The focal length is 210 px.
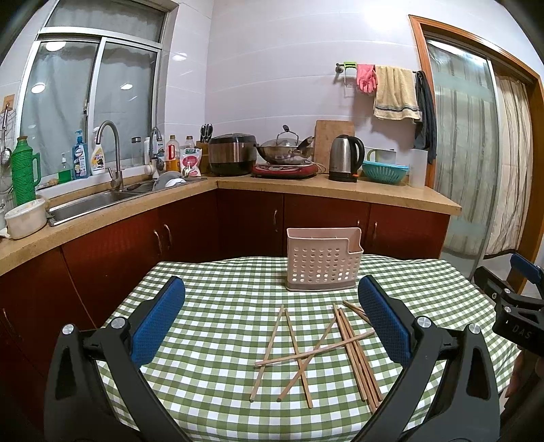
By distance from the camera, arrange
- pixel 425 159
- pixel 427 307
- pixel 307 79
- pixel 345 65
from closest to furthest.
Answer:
pixel 427 307 → pixel 425 159 → pixel 345 65 → pixel 307 79

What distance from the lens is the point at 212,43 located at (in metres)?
1.340

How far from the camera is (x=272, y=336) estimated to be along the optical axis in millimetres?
356

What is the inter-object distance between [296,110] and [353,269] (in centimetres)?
118.7

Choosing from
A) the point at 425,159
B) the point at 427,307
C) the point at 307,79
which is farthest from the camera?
the point at 307,79

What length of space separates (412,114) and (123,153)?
6.137 ft

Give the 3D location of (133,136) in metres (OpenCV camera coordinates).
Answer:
(-0.999, -0.600, 1.183)

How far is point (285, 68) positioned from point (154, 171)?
1.131 metres

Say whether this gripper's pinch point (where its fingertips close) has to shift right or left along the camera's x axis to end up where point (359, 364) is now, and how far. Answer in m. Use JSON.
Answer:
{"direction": "right", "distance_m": 0.148}

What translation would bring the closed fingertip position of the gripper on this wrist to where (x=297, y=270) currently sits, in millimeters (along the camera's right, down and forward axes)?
(59, 84, 350)

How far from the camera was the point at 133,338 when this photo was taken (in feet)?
0.199

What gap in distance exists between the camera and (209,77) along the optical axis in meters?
1.460

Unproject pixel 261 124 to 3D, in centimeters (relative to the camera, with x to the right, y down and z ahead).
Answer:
(-7.6, -69.0, 141.7)

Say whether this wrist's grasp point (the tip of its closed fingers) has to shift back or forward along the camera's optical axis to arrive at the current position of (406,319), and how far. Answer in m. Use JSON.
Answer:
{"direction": "back", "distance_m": 0.061}

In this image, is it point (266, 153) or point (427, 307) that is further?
point (266, 153)

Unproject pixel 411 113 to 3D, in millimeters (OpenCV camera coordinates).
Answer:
(807, -619, 901)

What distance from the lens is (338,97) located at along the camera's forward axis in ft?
3.786

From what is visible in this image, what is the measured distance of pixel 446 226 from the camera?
2.112 feet

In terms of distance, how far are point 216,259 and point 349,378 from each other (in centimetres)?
95.6

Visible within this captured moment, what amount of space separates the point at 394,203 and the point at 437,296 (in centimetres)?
40.2

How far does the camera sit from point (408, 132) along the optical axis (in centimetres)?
103.2

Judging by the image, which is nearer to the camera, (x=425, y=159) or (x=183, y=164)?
(x=425, y=159)

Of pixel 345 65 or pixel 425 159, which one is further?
pixel 345 65

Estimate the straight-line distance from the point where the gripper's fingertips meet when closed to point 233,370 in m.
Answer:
0.269

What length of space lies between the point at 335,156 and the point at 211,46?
61.80 inches

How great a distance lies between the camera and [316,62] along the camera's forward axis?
111.7cm

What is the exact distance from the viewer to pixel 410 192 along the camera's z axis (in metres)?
0.775
